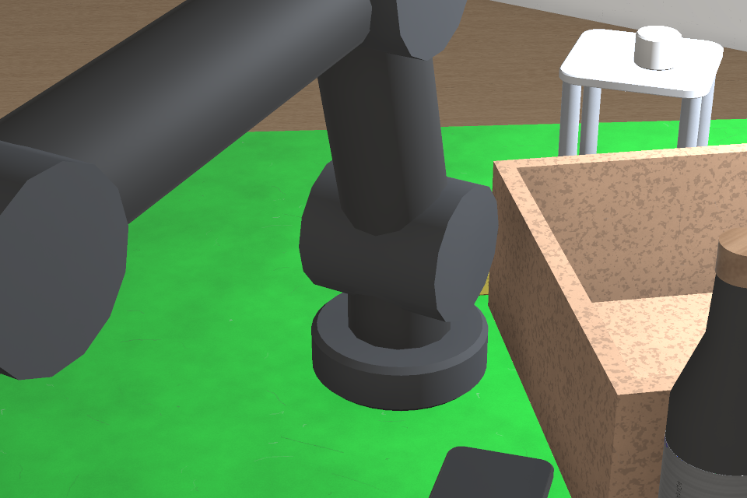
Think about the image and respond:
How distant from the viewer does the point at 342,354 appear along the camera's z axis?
97.0cm

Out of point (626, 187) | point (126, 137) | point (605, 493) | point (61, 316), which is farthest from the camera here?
point (626, 187)

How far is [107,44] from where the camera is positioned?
11.844 feet

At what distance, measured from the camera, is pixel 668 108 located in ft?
10.611

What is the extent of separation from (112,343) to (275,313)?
123 mm

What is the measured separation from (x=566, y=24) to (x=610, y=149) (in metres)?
2.444

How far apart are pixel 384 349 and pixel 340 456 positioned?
0.085 m

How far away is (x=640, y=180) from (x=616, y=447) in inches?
12.03

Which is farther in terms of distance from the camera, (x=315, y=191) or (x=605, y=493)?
(x=315, y=191)

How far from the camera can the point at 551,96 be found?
330.2 cm

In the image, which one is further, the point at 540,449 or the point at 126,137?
the point at 540,449

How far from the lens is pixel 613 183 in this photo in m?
1.045

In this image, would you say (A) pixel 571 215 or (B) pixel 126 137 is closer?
(B) pixel 126 137

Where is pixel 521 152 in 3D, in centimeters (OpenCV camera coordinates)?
(13.7, -8.9, 133.7)

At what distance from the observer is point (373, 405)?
0.969m

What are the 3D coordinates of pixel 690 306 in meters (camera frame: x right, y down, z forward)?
(0.237, 0.043, 1.084)

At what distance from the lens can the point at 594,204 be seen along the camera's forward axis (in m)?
1.050

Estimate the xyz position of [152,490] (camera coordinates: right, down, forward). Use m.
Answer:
(-0.137, 0.150, 0.898)

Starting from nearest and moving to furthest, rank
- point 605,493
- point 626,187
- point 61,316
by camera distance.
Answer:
point 61,316 → point 605,493 → point 626,187

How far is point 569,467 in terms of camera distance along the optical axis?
890 millimetres

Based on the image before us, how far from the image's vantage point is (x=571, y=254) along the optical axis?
106.8cm

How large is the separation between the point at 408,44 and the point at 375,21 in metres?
0.024

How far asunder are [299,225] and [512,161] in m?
0.242
